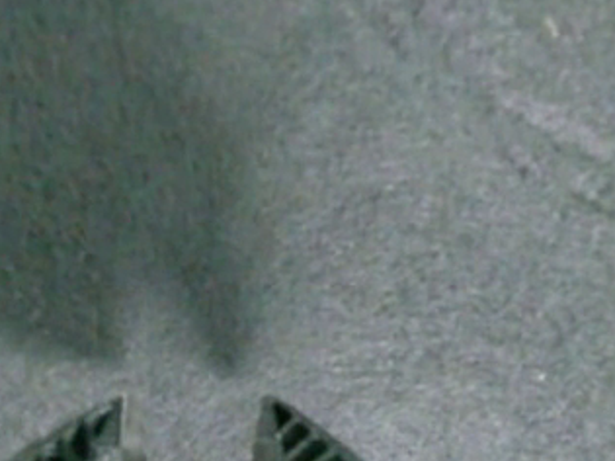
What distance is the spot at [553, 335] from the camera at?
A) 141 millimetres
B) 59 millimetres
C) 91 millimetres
A) 141 millimetres
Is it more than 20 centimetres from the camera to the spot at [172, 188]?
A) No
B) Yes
A) No
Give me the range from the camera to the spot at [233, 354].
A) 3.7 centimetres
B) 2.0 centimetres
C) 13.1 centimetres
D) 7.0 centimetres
C) 13.1 centimetres
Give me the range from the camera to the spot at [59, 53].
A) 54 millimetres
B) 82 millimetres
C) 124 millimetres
C) 124 millimetres
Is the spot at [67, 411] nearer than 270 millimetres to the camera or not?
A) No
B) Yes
B) Yes
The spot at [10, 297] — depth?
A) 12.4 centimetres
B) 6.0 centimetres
A) 12.4 centimetres
